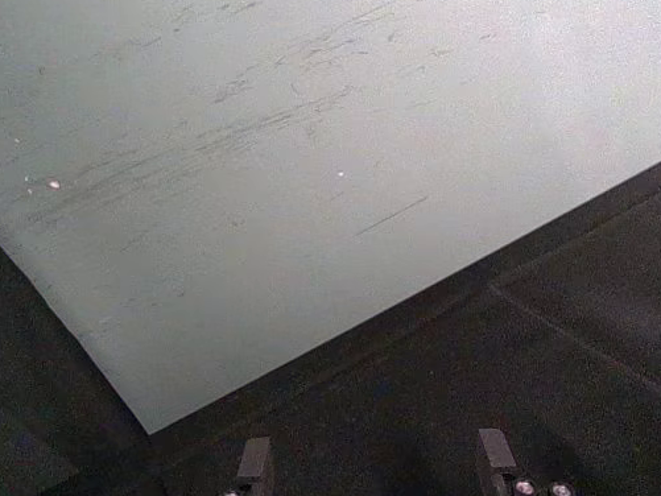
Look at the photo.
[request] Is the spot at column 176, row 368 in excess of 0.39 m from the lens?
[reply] Yes.
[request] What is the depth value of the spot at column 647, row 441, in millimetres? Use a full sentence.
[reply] The estimated depth of the spot at column 647, row 441 from the camera is 262 mm.
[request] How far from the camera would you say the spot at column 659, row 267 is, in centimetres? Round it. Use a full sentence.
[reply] The spot at column 659, row 267 appears at a camera distance of 37 cm.
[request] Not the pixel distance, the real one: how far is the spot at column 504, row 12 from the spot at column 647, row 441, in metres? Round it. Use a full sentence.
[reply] The distance separating the spot at column 504, row 12 and the spot at column 647, row 441 is roughly 0.64 m.
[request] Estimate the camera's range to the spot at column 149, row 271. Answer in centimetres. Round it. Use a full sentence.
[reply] The camera is separated from the spot at column 149, row 271 by 69 cm.
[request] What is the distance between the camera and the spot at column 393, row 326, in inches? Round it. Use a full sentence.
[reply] Along the camera's viewing axis, the spot at column 393, row 326 is 17 in out.
